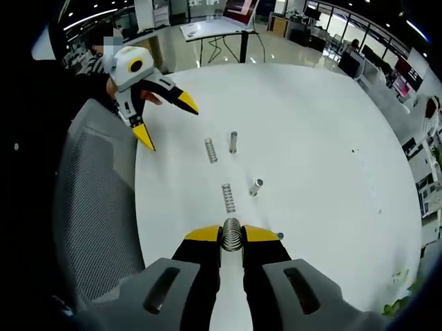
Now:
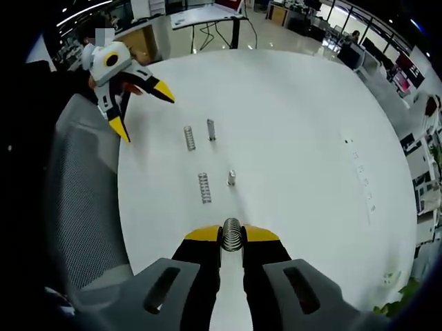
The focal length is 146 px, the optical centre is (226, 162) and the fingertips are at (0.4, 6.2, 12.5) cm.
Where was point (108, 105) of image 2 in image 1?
[131, 112]
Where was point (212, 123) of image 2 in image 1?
[235, 135]
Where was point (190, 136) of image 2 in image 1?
[212, 148]
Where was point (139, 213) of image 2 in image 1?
[160, 223]
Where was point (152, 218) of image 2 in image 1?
[174, 228]
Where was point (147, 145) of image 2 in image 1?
[166, 155]
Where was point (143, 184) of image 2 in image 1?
[163, 194]
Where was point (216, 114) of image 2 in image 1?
[235, 127]
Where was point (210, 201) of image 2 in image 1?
[234, 211]
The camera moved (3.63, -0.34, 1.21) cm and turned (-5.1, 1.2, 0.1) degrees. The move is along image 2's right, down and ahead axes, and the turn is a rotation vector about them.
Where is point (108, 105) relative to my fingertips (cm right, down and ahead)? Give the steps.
Match in image 1: (131, 112)
Lens distortion: too large to triangulate
Estimated depth ≈ 16.8 cm
Right of the camera ≈ -19.4 cm
Down from the camera ≈ -9.3 cm
From the fingertips = (right, down, depth) − fingertips = (-19.4, -9.3, 16.8) − (0.4, 6.2, 12.5) = (-19.8, -15.5, 4.3) cm
Would closing now pinch that exact spot? no
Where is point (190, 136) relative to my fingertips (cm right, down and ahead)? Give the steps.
Match in image 1: (212, 148)
Lens distortion: small
Without the rotation = (212, 148) rotated by (5.1, -1.2, -0.1) degrees = (209, 135)
Parallax in x = 209 − 190 = 19 px
Pixels from centre = 209 − 226 = -17 px
Depth = (focal length × move right − pixels from centre × move ahead) ÷ parallax = (146 × 3.63 − (-17) × 1.21) ÷ 19 = (529.98 − (-20.57)) ÷ 19 = 550.55 ÷ 19 = 29.0 cm
Right of the camera ≈ -7.3 cm
Down from the camera ≈ -5.2 cm
From the fingertips = (right, down, depth) − fingertips = (-7.3, -5.2, 29.0) − (0.4, 6.2, 12.5) = (-7.7, -11.4, 16.5) cm
Would closing now pinch that exact spot? no
